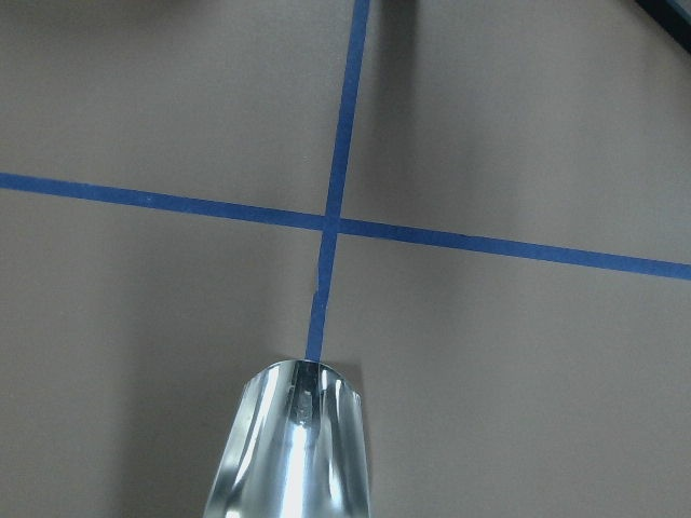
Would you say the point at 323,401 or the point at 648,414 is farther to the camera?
the point at 648,414

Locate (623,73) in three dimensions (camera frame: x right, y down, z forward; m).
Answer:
(0.186, -0.124, 0.335)

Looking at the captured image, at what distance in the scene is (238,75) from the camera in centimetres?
32.7

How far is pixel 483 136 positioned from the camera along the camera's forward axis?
0.331 m

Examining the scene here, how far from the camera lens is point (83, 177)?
323 millimetres

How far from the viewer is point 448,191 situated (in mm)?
330

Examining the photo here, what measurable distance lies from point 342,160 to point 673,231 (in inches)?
8.93

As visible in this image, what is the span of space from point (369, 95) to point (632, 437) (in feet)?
0.941

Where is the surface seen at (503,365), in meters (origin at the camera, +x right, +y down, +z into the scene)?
(0.104, 0.071, 0.330)

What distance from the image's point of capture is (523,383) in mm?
330

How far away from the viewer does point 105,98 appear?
12.77 inches

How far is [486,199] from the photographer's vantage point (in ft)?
1.086

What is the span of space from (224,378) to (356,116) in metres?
0.192

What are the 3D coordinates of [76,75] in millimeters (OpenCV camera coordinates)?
(-176, -119, 324)

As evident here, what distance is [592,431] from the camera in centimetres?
33.1

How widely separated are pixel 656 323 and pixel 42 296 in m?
0.404

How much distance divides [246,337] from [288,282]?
0.045m

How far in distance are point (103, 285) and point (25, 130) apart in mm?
113

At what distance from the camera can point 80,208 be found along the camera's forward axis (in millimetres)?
323
